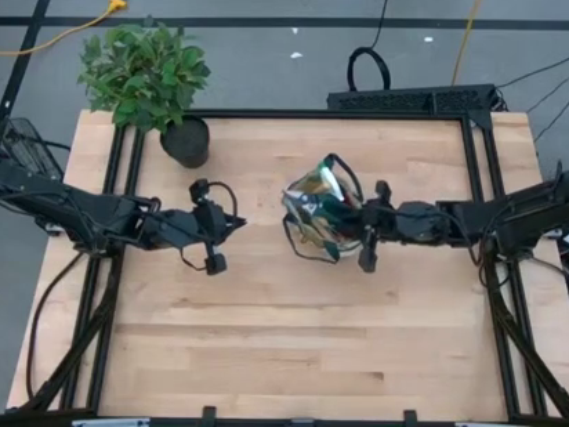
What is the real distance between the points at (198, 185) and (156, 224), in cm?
15.9
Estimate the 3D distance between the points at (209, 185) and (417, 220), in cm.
39.1
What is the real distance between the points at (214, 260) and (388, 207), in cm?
33.5
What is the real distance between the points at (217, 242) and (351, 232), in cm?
26.6
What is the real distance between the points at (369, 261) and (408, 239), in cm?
8.7
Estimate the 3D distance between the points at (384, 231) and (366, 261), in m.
0.07
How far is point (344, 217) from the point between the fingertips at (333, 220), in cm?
2.6
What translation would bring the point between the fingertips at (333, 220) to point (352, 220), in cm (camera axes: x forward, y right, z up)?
-0.8, 3.9, 0.1
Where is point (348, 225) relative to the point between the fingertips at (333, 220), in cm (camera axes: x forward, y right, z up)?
-3.1, 2.7, -0.8
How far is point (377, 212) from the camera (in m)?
0.79
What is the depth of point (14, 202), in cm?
77.8
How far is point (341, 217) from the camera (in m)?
0.89
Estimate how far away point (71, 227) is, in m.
0.87
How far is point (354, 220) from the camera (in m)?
0.90
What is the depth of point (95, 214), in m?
0.73
